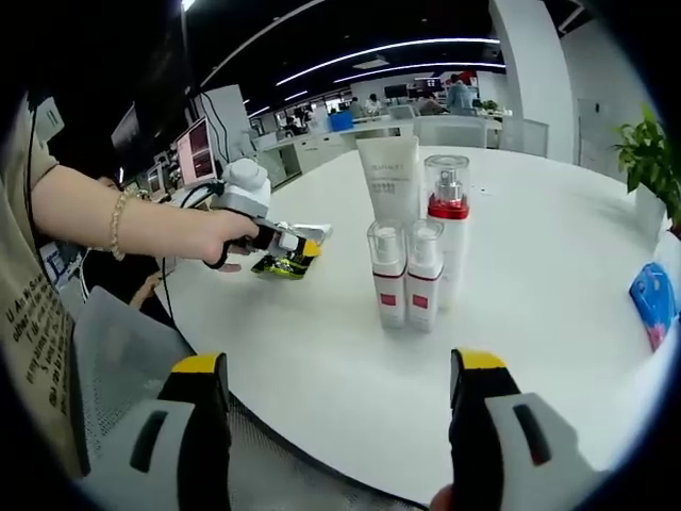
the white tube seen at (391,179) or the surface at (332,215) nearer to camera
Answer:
white tube seen at (391,179)
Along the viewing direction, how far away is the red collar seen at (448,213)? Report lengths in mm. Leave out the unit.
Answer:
170
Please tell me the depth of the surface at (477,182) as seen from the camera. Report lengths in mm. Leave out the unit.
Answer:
493
